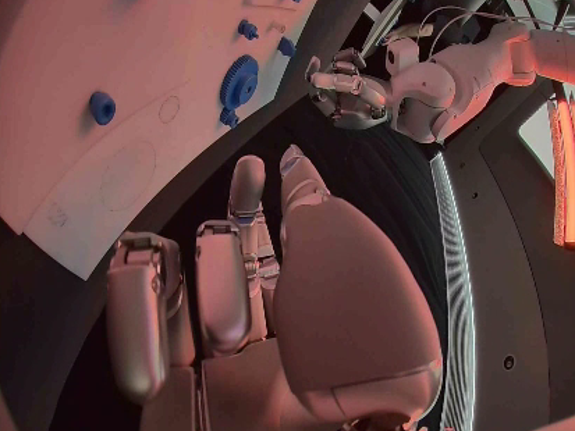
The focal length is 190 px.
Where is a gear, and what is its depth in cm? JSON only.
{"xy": [240, 78], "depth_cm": 18.8}
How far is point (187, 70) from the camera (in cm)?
12.5
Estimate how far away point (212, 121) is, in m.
0.216
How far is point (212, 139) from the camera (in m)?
0.244
